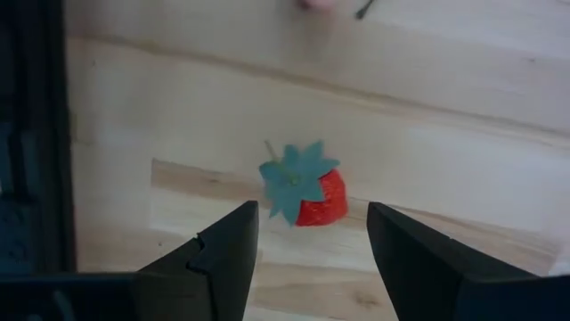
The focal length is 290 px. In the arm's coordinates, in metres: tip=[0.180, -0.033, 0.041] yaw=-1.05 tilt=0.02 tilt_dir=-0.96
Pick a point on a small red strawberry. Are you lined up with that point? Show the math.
Small red strawberry: pixel (311, 193)
Going straight down, the gripper lands at: (304, 169)
Error right in the picture ≈ 0.003 m
Error up in the picture ≈ -0.011 m
Picture right, in the arm's axes = (cos(yaw), sin(yaw)) = (cos(-1.05), sin(-1.05)) = (0.498, -0.867)
Picture up, in the arm's axes = (-sin(yaw), cos(yaw)) = (0.867, 0.498)
Move = error right * picture right + error up * picture up = 0.003 * (0.498, -0.867) + (-0.011) * (0.867, 0.498) = (-0.008, -0.008) m
New position = tip + move = (0.180, -0.033) + (-0.008, -0.008) = (0.172, -0.041) m
Distance to move = sqrt((-0.008)^2 + (-0.008)^2) = 0.011 m
Lined up (within 0.02 m)? 0.011 < 0.02, so yes
